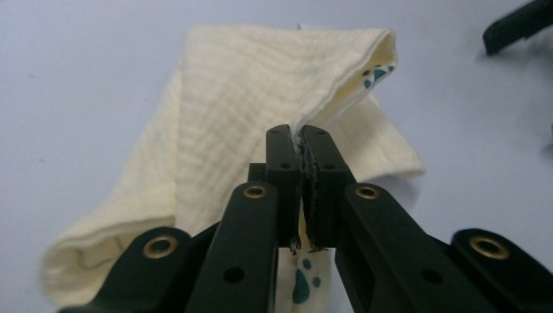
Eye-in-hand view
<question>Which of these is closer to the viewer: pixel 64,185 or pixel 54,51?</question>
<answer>pixel 64,185</answer>
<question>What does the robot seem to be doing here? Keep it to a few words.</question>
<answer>Gripping or handling a cloth</answer>
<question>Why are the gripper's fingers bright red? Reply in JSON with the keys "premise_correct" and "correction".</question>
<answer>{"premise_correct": false, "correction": "The gripper's fingers are black, not bright red."}</answer>
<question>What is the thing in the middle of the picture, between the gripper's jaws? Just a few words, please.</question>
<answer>A cream-coloured cloth</answer>
